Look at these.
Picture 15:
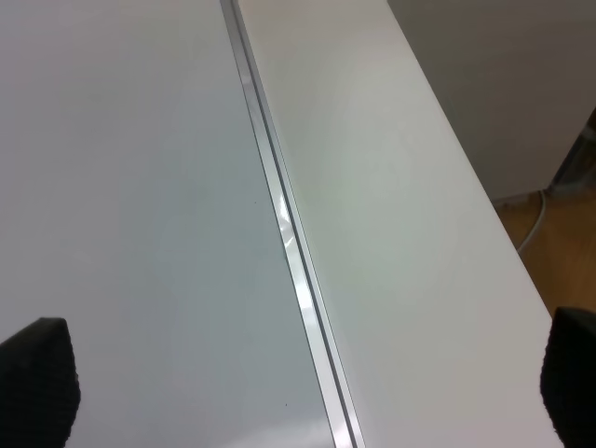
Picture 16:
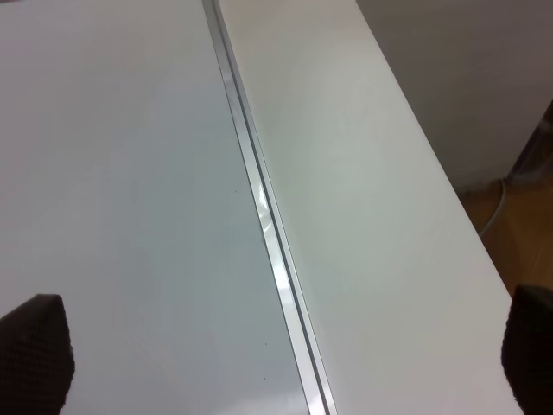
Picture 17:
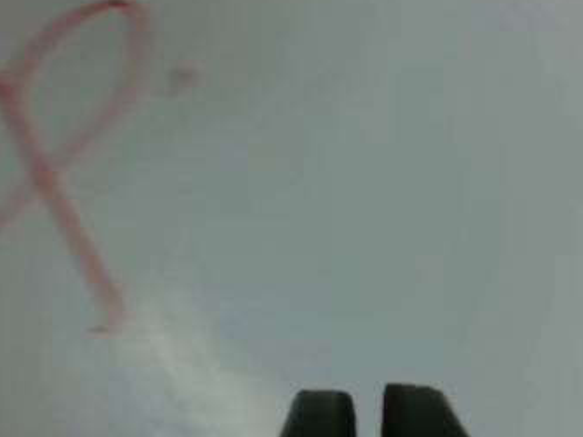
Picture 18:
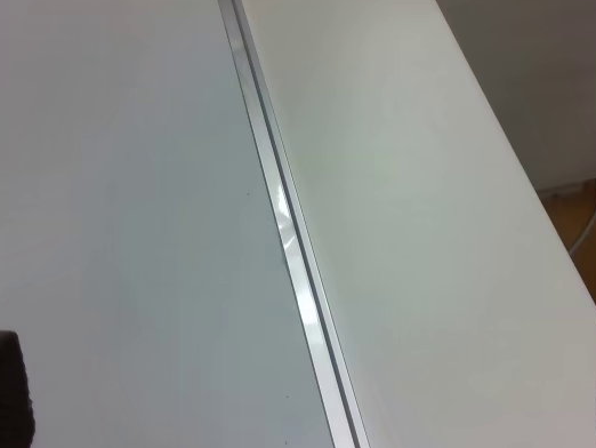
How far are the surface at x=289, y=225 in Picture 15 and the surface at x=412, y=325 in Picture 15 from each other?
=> roughly 4.6 inches
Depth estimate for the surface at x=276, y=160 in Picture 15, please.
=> The surface at x=276, y=160 in Picture 15 sits about 18.3 inches away.
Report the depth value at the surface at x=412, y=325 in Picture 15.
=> That's 15.0 inches.
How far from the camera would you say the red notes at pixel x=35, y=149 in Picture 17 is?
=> It's roughly 14.0 inches from the lens.
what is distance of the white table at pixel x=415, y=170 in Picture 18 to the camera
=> It's roughly 17.9 inches from the lens.
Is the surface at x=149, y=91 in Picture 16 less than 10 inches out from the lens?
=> no
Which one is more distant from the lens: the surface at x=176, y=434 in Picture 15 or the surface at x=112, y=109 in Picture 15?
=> The surface at x=112, y=109 in Picture 15 is further away.
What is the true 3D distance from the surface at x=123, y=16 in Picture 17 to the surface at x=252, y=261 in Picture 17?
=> About 3.8 inches, straight-line.
